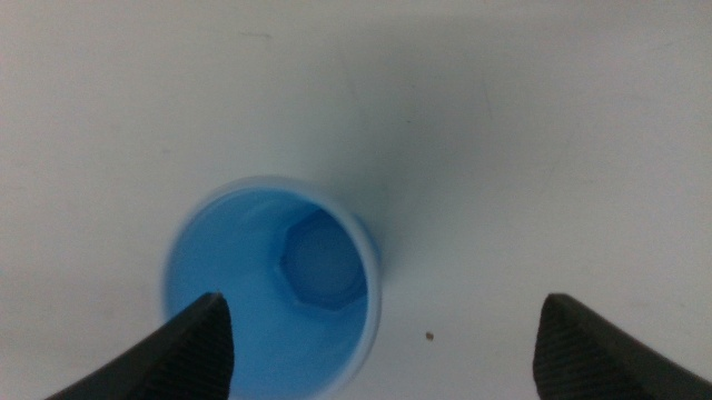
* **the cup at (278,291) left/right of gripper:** left
